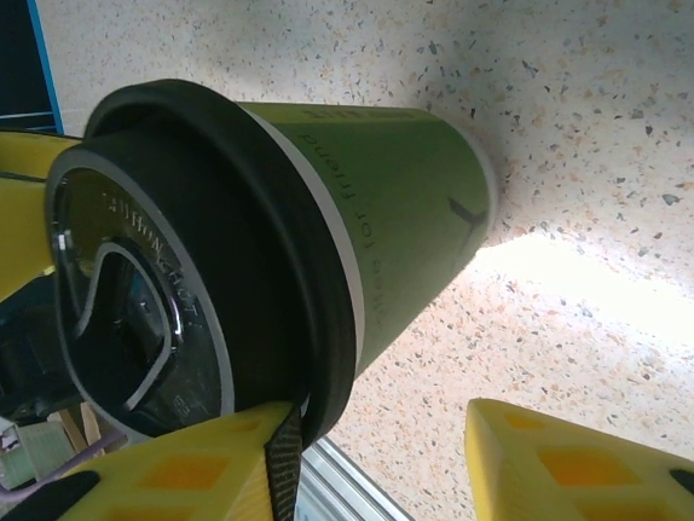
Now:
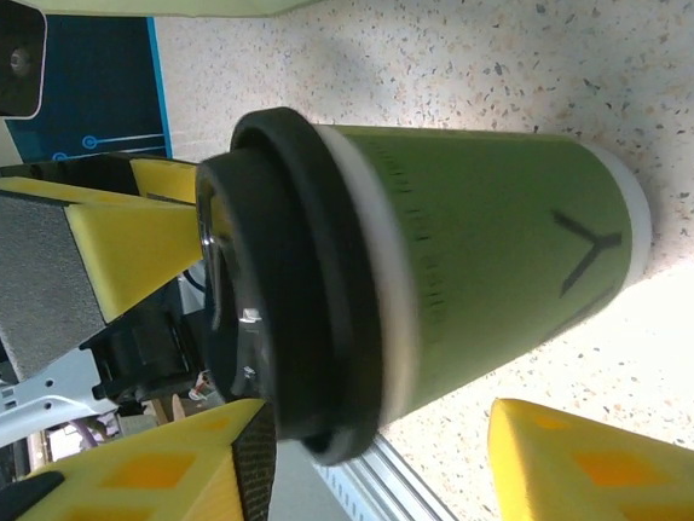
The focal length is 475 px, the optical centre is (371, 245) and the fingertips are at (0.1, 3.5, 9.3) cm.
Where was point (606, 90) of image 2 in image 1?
[544, 72]
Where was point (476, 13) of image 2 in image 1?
out of view
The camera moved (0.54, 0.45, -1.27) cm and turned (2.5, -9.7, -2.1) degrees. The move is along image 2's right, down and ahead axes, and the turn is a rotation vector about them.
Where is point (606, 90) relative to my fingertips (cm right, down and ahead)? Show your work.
In image 1: (544, 72)
Lens distortion: small
Without the rotation = (544, 72) rotated by (-2.5, 9.7, 2.1) degrees = (645, 90)
Parallax in x = 645 - 606 = 39 px
Pixels from centre = 645 - 371 = 274 px
Depth = (focal length * move right - pixels from centre * move ahead) / parallax = (475 * 0.54 - 274 * (-1.27)) / 39 = (256.5 - (-347.98)) / 39 = 604.48 / 39 = 15.5 cm
Right of the camera = (x - centre x) * depth / focal length = (606 - 371) * 15.5 / 475 = 7.7 cm
Down from the camera = (y - centre y) * depth / focal length = (90 - 245) * 15.5 / 475 = -5.1 cm
From the fingertips = (right, down, depth) - fingertips = (7.7, -5.1, 15.5) - (0.1, 3.5, 9.3) = (7.6, -8.6, 6.2) cm
Would closing now pinch that exact spot? no
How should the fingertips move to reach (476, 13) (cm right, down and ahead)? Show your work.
In image 1: out of view, so can't triangulate
Estimated depth ≈ 18.9 cm
Right of the camera = (x - centre x) * depth / focal length = (476 - 371) * 18.9 / 475 = 4.2 cm
Down from the camera = (y - centre y) * depth / focal length = (13 - 245) * 18.9 / 475 = -9.2 cm
From the fingertips = (right, down, depth) - fingertips = (4.2, -9.2, 18.9) - (0.1, 3.5, 9.3) = (4.1, -12.7, 9.6) cm
Would closing now pinch that exact spot? no
